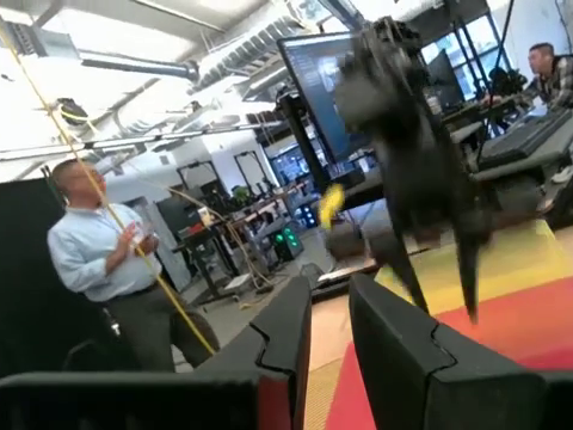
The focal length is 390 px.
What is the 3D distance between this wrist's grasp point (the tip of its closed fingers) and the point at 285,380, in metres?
0.055

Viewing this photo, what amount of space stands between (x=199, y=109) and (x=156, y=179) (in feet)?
3.847

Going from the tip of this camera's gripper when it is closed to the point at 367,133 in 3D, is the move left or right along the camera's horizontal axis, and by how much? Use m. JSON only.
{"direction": "right", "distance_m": 0.057}

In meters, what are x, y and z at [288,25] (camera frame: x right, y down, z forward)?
(0.020, -2.129, 4.356)

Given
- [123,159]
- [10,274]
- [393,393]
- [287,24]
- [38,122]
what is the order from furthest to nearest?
[123,159] → [287,24] → [38,122] → [10,274] → [393,393]

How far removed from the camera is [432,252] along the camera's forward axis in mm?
635

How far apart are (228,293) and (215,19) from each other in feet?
9.975

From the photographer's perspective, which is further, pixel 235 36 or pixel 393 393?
pixel 235 36

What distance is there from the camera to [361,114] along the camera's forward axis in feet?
1.022

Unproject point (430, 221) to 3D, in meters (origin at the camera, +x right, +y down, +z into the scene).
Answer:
(0.124, 0.006, 0.331)

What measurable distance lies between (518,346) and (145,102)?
516.2 cm

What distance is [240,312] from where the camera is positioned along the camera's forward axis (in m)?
3.921

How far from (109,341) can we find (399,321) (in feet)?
7.947

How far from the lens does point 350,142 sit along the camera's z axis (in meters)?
1.297

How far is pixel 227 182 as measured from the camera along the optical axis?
5.442 meters

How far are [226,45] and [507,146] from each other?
13.086 ft

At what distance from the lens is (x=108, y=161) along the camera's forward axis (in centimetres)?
523.9

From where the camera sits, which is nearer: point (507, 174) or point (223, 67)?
point (507, 174)

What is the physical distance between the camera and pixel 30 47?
114.42 inches

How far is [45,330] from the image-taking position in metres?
1.891

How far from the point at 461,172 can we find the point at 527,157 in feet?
2.451

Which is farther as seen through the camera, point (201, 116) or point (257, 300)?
point (201, 116)

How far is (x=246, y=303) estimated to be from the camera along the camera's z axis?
4074 millimetres

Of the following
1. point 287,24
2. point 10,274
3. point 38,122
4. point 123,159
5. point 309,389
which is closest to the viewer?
point 309,389

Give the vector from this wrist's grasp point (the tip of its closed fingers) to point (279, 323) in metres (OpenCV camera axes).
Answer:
(-0.013, 0.001, -0.035)

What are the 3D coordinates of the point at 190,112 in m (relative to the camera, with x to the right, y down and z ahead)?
(-1.365, -1.447, 5.512)

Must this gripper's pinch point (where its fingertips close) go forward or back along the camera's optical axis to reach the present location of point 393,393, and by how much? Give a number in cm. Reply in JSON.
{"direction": "back", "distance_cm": 3.6}
